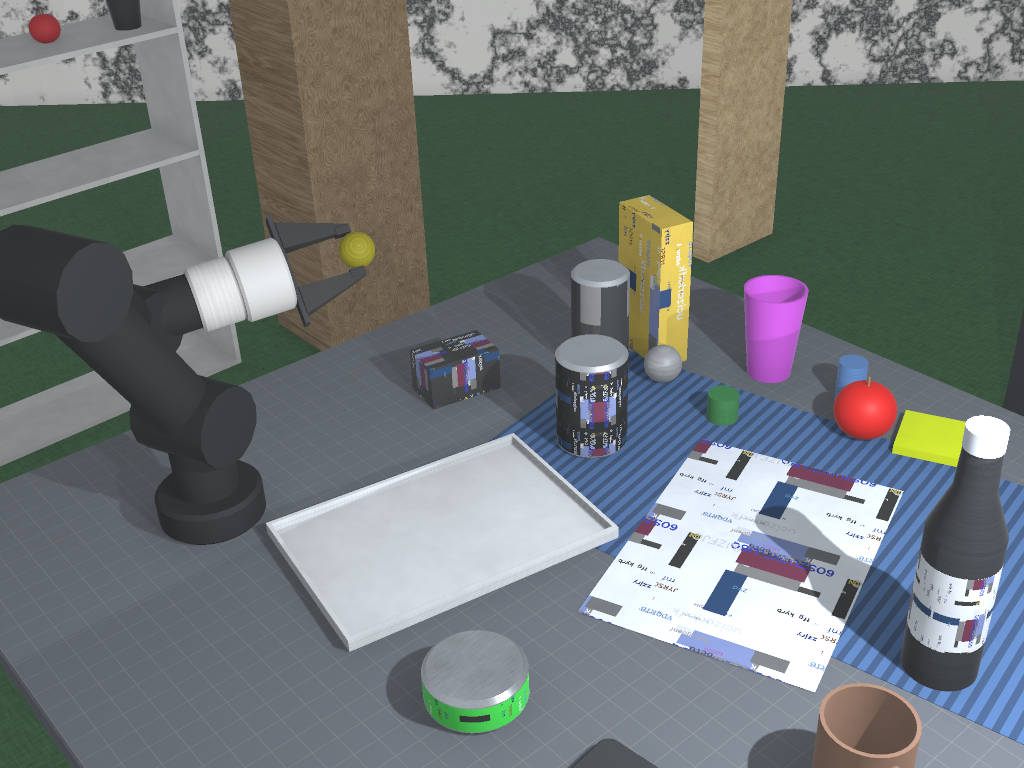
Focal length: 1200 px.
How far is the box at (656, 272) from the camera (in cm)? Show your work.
Actual size: about 16.5 cm
Edge pixels: (656, 199), (656, 345)
Apparent size = 345 - 199 = 146 px
Depth = focal length * actual size / apparent size = 1200 * 16.5 / 146 = 135.6 cm
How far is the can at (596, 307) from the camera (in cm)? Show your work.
Actual size: about 6.3 cm
Edge pixels: (571, 307), (628, 307)
Apparent size = 628 - 571 = 57 px
Depth = focal length * actual size / apparent size = 1200 * 6.3 / 57 = 132.6 cm
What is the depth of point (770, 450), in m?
1.238
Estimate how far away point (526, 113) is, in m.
4.378
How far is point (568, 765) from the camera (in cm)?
89.8
